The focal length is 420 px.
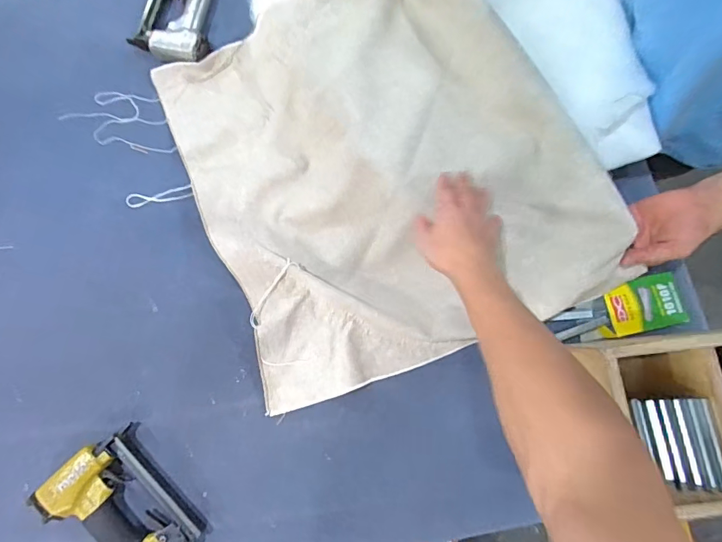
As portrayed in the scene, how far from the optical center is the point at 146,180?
0.675 metres

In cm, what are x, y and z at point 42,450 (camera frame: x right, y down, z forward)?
(-45.8, 25.7, 59.4)

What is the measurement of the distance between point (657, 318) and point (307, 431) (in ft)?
1.751

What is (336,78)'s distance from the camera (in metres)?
0.622

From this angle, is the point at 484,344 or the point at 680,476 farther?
the point at 680,476

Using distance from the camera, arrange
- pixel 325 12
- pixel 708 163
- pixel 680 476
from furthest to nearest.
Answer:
pixel 708 163 > pixel 325 12 > pixel 680 476

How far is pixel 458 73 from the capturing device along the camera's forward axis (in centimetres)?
64.5

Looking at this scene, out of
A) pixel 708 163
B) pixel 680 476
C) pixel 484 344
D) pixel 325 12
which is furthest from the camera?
pixel 708 163

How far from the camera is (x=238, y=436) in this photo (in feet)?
2.020

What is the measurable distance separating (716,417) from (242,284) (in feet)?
2.055

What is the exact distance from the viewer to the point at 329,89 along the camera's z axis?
2.057ft

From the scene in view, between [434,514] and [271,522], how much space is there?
0.227 m

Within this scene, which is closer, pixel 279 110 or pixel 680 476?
pixel 680 476

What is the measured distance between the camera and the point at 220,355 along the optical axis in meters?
0.630

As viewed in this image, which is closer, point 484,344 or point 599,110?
point 484,344

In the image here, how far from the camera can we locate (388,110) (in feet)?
2.029

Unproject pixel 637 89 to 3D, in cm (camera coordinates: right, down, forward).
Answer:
(38.4, -25.4, 60.2)

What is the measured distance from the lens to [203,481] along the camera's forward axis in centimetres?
60.6

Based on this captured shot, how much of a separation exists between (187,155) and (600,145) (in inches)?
24.98

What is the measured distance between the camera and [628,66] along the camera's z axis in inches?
24.33

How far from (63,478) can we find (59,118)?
0.557 m

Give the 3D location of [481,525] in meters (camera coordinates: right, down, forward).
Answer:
(0.159, 0.340, 0.591)

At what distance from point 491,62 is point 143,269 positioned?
2.002 ft
